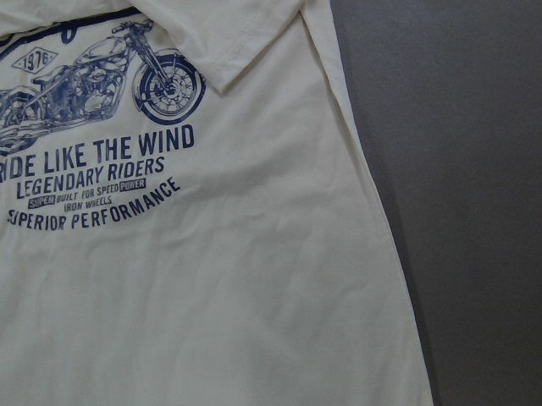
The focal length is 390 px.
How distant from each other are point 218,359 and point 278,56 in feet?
0.668

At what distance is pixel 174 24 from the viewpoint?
0.284 metres

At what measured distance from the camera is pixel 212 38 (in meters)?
0.279

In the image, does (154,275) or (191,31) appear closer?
(154,275)

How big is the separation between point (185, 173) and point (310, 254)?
0.096 meters

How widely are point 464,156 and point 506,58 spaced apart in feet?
0.229

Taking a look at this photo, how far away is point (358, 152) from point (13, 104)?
0.848 feet

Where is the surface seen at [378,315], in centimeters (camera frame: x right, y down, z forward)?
(6.3, 6.7, 23.0)

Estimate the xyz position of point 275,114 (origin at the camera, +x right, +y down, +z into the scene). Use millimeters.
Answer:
(2, -59, 263)

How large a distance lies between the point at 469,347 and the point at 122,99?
272 mm

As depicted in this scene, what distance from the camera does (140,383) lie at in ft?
0.795

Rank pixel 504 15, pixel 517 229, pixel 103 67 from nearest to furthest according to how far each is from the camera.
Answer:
1. pixel 517 229
2. pixel 504 15
3. pixel 103 67

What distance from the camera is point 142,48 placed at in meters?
0.286

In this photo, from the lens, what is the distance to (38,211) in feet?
0.892

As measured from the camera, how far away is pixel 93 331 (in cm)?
25.1

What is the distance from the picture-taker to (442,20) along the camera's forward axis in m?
0.257

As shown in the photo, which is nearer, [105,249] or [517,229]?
[517,229]

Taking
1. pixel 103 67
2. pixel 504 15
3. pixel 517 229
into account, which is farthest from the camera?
pixel 103 67

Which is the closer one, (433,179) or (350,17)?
(433,179)

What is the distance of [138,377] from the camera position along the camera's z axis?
0.243 m

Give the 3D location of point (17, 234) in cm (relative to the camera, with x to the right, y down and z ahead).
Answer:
(-17.8, 2.3, 27.3)

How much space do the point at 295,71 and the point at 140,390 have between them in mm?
229

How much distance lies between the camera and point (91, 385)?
24.7 centimetres
